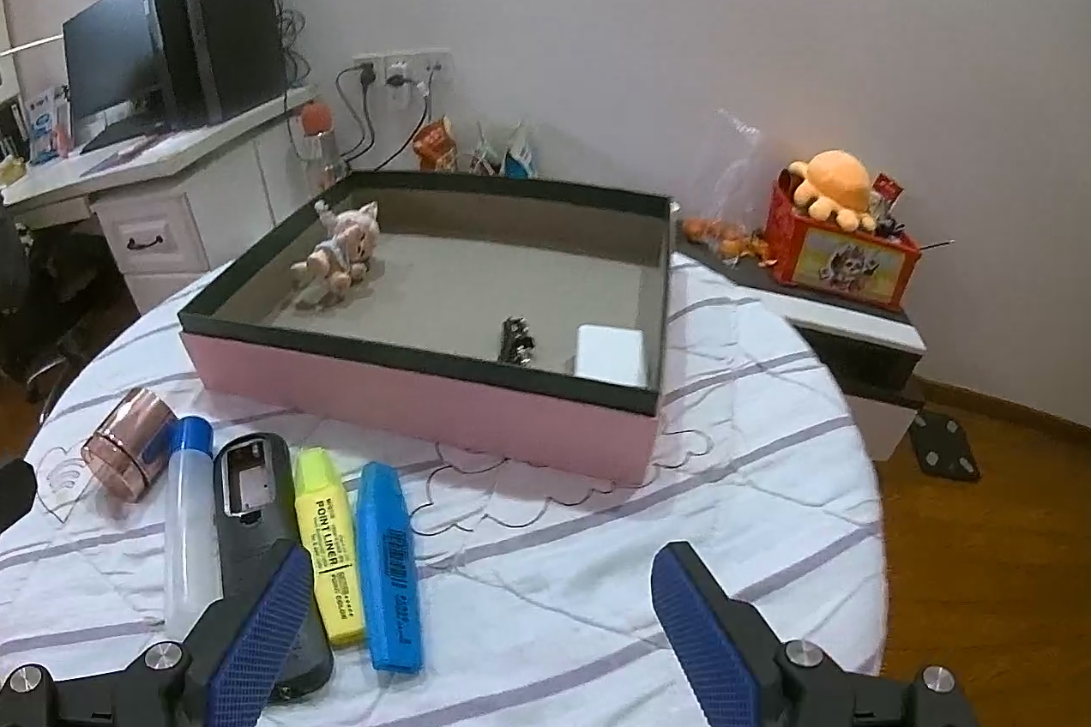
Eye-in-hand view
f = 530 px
Where in the image do you see a small doll, and how far from the camera (in millimeters)? -> (340, 248), 360mm
teleop here, will the blue highlighter fit between the pads at 12mm open? Return a boolean. -> False
Give a pixel on the orange plush toy, and its distance along the optical axis in millimeters. -> (837, 185), 791mm
